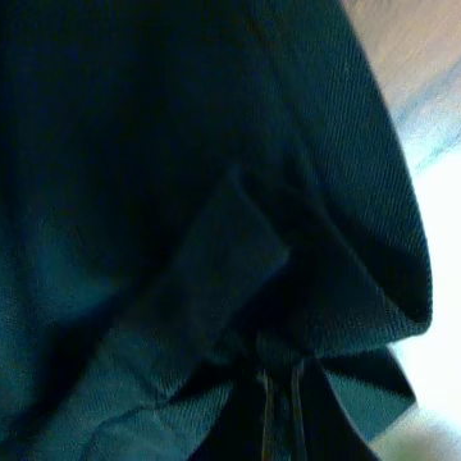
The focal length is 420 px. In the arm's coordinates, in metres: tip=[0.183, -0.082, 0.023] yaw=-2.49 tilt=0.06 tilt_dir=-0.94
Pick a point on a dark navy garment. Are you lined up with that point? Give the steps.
Dark navy garment: pixel (153, 273)
Spot straight below the gripper: (278, 323)
Offset right in the image ≈ -0.036 m
Offset up in the image ≈ 0.012 m
Image right, in the arm's axes = (cos(yaw), sin(yaw)) = (cos(-2.49), sin(-2.49)) = (-0.795, -0.606)
Image up, in the arm's axes = (-sin(yaw), cos(yaw)) = (0.606, -0.795)
Move = offset right * image right + offset up * image up = -0.036 * (-0.795, -0.606) + 0.012 * (0.606, -0.795) = (0.036, 0.012) m
Goal = tip + move = (0.183, -0.082) + (0.036, 0.012) = (0.219, -0.070) m
Length of the move = sqrt(0.036^2 + 0.012^2) = 0.038 m
Lined up (within 0.02 m)? 0.038 >= 0.02, so no
